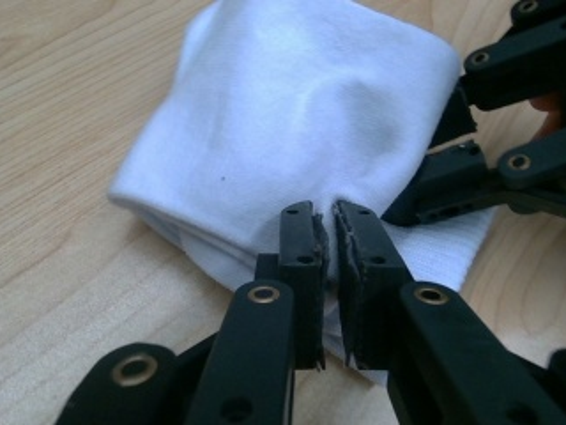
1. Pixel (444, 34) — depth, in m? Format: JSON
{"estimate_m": 0.207}
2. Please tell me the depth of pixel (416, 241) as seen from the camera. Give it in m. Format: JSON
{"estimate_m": 0.111}
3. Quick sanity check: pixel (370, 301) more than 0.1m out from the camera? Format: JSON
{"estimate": false}
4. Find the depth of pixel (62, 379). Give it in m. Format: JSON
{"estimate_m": 0.101}
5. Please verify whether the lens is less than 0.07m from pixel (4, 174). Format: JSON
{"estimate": false}
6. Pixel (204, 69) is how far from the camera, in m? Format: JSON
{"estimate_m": 0.101}
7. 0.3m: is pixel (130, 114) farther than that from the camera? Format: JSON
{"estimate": false}
